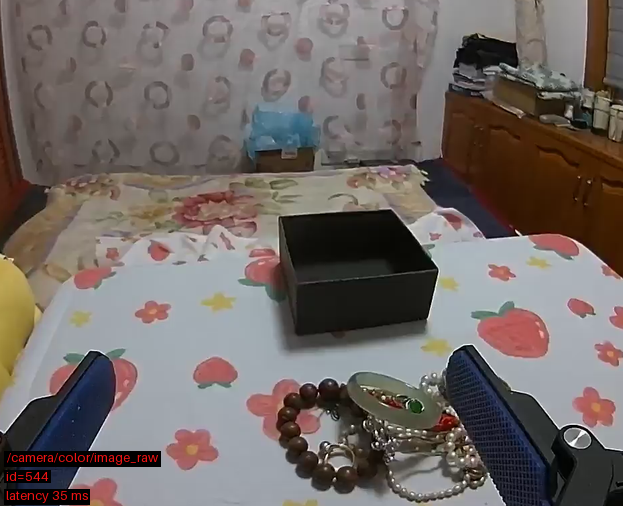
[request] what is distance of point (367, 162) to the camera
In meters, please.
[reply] 2.28 m
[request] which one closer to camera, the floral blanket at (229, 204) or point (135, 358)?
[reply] point (135, 358)
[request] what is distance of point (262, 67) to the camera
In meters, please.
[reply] 1.99 m
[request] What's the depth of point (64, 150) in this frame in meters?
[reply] 1.93 m
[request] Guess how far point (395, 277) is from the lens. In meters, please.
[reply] 0.35 m
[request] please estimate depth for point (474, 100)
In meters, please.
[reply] 2.00 m
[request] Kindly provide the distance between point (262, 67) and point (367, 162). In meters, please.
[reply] 0.78 m
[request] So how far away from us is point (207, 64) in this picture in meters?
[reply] 1.91 m
